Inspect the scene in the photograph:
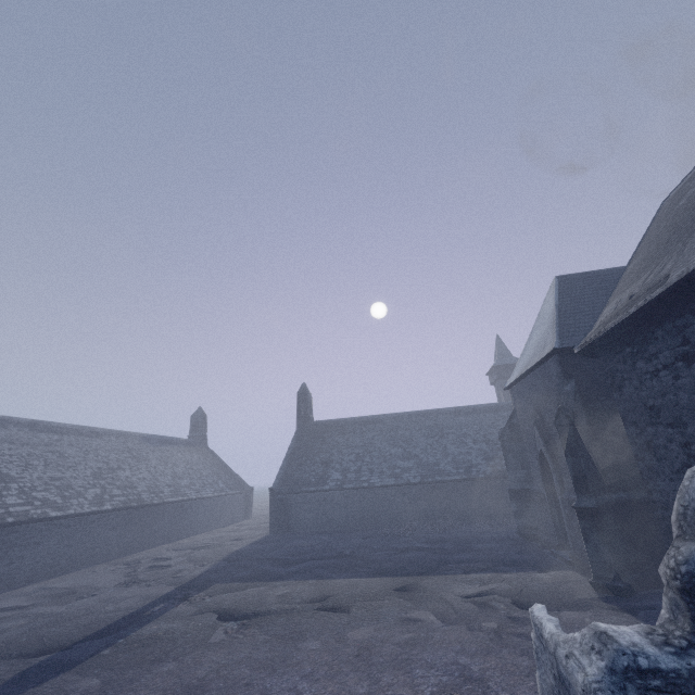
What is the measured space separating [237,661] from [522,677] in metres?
6.06

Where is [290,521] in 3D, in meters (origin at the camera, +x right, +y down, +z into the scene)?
(-4.37, 13.36, 26.64)

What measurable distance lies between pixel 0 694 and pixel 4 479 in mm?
15508

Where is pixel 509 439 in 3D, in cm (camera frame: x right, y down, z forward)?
(870, 492, 1862)

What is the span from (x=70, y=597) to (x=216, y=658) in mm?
10419

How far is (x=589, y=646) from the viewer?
3797 mm

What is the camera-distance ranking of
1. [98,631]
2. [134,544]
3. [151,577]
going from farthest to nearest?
[134,544], [151,577], [98,631]

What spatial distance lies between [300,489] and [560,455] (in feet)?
63.7

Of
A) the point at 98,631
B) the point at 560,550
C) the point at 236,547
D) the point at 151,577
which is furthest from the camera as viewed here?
the point at 236,547

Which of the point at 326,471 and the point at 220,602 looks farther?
the point at 326,471

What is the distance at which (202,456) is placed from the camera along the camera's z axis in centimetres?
3931

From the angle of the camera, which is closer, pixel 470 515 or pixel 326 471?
pixel 470 515

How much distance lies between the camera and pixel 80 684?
7.51 m

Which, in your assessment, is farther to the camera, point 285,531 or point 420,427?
point 420,427

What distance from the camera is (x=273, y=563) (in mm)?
17156

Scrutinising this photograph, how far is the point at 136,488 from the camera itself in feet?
84.3

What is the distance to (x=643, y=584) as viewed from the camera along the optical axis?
10.2m

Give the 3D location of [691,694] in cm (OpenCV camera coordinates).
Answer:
(316, 319, 320)

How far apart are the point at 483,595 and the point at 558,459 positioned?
6227mm

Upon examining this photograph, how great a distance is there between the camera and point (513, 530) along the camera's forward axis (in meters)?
20.4

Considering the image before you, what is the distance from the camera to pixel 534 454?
1658 cm

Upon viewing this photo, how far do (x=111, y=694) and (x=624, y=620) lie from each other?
38.0 feet

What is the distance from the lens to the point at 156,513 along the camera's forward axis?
25938 millimetres
